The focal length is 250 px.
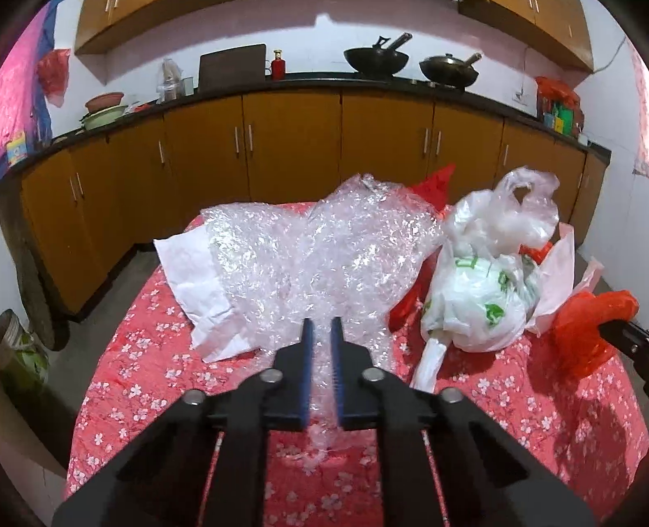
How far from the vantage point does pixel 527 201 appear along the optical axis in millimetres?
136

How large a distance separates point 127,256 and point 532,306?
156.1cm

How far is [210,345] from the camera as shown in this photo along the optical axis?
161 millimetres

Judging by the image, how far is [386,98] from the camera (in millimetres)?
796

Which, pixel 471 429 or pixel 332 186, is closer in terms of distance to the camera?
pixel 471 429

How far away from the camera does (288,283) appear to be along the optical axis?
0.149 metres

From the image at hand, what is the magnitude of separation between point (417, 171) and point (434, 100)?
12.56 inches

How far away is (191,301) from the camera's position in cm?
15.5

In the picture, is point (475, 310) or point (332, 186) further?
point (332, 186)

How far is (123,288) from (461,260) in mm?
1351

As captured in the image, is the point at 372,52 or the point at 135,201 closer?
the point at 372,52

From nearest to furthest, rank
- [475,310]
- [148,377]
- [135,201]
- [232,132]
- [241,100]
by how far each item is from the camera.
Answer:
[475,310] < [148,377] < [241,100] < [232,132] < [135,201]

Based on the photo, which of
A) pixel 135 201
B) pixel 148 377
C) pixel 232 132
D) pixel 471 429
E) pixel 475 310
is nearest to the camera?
pixel 471 429

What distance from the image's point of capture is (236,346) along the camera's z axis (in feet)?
0.546

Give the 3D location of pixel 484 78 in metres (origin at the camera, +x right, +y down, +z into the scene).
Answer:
(1.055, -1.216, 1.075)

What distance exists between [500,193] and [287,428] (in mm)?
189

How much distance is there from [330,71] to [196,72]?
0.815 metres

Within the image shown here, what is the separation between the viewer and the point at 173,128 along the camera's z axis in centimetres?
82.4

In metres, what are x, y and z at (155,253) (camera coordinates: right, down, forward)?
(-0.950, -0.056, 1.198)

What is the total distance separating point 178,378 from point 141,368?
0.126 ft

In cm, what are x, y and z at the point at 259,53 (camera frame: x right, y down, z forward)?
(-37.2, -120.5, 104.2)

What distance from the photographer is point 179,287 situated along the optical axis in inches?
6.07

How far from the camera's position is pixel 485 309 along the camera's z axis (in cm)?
12.3
